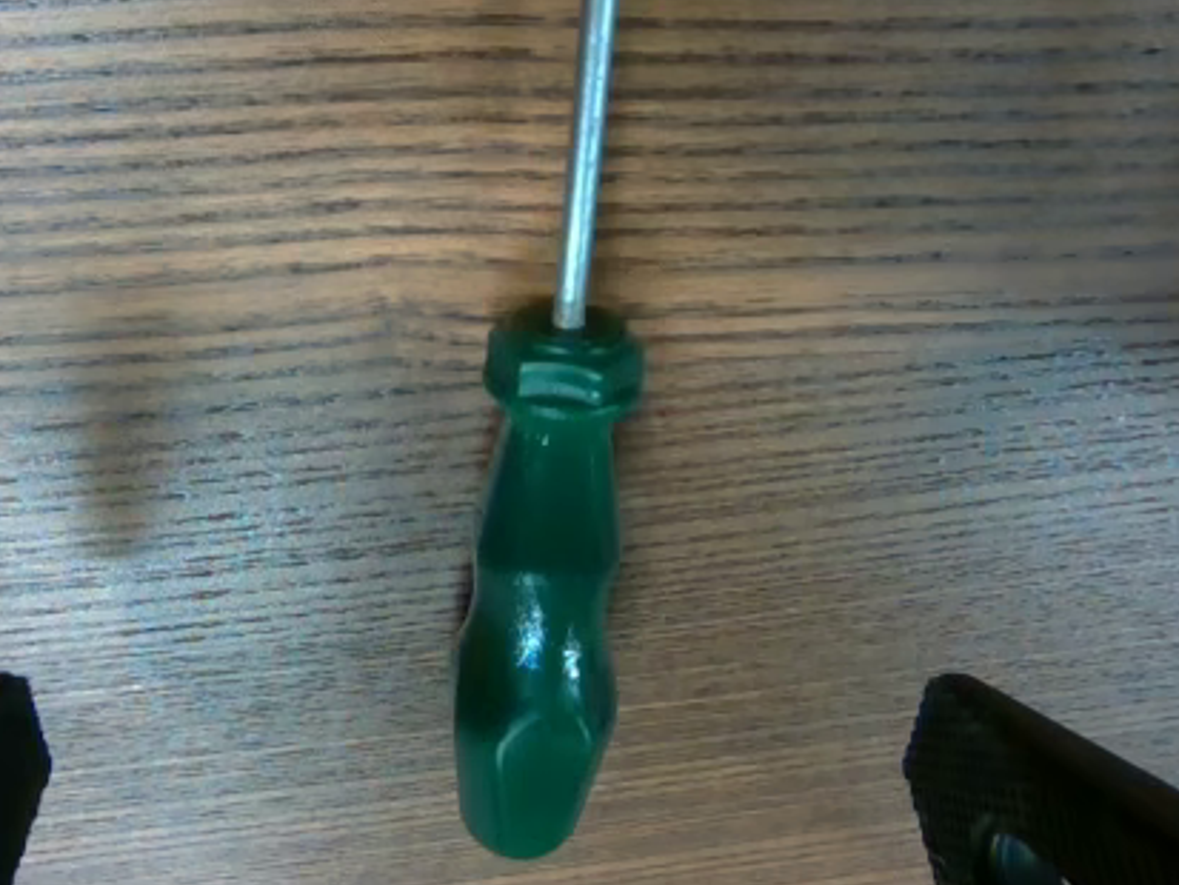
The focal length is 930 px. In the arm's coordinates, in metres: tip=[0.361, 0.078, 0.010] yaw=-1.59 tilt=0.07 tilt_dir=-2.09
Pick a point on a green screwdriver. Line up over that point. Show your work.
Green screwdriver: pixel (560, 372)
Where the gripper would land: (471, 658)
Gap right in the picture ≈ 0.008 m
Gap up in the picture ≈ 0.035 m
Picture right, in the arm's axes = (cos(yaw), sin(yaw)) = (cos(-1.59), sin(-1.59)) = (-0.019, -1.000)
Picture up, in the arm's axes = (-sin(yaw), cos(yaw)) = (1.000, -0.019)
Move = gap right · picture right + gap up · picture up = 0.008 · (-0.019, -1.000) + 0.035 · (1.000, -0.019) = (0.035, -0.009) m
Target = tip + move = (0.361, 0.078) + (0.035, -0.009) = (0.396, 0.069) m
Length of the move = √(0.035² + (-0.009)²) = 0.036 m
Lined up already (within 0.02 m)? 0.036 ≥ 0.02, so no
